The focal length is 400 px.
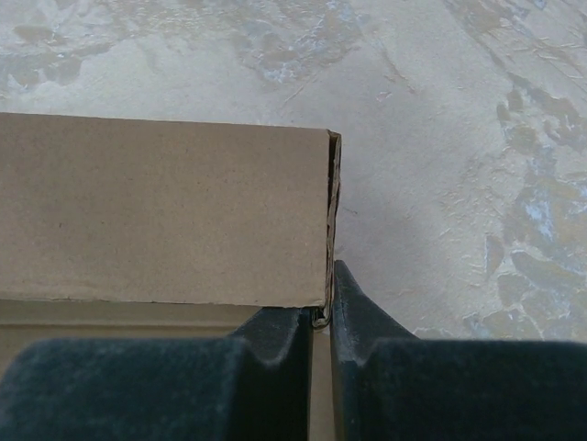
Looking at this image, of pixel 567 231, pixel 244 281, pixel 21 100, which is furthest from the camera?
pixel 21 100

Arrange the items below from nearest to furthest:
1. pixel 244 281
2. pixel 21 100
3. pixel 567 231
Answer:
pixel 244 281 < pixel 567 231 < pixel 21 100

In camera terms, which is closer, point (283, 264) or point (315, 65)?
point (283, 264)

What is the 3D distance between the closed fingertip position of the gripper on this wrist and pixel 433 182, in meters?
0.091

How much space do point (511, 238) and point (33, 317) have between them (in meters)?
0.221

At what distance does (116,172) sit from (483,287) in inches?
6.51

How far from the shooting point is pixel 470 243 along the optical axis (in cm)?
19.3

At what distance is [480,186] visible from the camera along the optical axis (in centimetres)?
20.3

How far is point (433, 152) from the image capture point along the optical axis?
209 millimetres

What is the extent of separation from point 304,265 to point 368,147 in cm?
12.6

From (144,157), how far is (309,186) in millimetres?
44

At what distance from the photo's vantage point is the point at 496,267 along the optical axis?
18.9 centimetres

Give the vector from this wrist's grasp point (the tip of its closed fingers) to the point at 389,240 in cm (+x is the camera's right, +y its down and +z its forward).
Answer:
(3.7, -0.8, 4.5)

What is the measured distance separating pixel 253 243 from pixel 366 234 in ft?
0.341

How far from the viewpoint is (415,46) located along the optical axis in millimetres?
230

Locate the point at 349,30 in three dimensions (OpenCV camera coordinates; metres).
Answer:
(0.034, -0.112, 0.234)

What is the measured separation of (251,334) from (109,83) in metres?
0.194

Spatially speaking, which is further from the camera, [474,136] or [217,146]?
[474,136]

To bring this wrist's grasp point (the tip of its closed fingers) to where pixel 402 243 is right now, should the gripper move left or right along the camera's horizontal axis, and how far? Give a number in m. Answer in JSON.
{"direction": "right", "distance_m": 0.043}

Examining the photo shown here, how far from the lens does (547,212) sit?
0.198m

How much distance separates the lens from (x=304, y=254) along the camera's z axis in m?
0.101

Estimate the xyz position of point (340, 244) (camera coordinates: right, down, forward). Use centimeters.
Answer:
(2.3, 1.2, 19.3)

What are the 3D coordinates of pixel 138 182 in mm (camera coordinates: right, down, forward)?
(-40, -10, 107)

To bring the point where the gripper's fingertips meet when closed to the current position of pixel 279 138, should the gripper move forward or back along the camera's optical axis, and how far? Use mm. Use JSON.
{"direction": "back", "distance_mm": 40}

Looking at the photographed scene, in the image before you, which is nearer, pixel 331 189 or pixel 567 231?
pixel 331 189

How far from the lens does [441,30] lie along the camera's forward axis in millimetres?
234

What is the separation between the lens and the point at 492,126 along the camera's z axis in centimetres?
21.4
